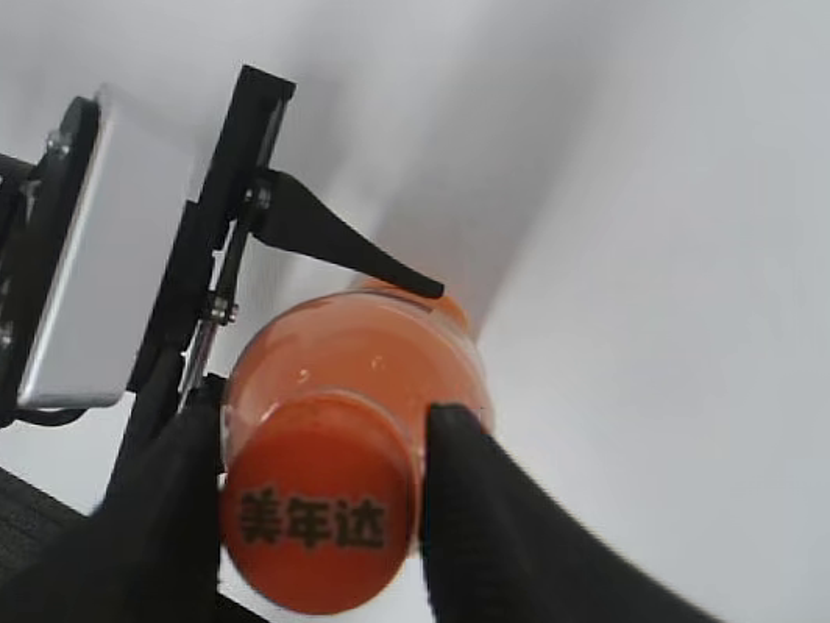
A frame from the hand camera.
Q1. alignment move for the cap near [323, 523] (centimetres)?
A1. Left 0.1cm, down 0.1cm.

